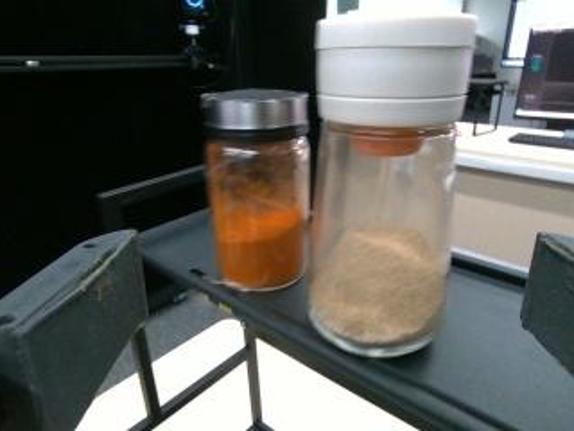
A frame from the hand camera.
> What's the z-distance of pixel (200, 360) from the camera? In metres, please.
0.60
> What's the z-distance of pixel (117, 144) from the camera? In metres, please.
1.31
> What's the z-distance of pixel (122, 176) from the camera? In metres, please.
1.36
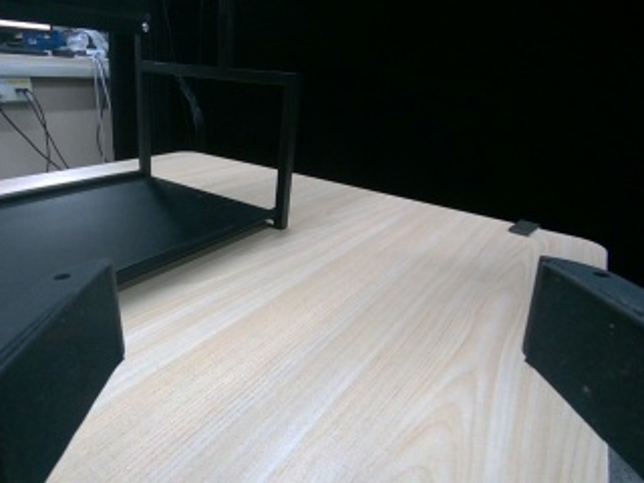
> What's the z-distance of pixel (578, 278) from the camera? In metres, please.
0.09
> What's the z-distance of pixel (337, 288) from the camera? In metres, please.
0.31
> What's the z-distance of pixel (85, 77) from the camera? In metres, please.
1.59
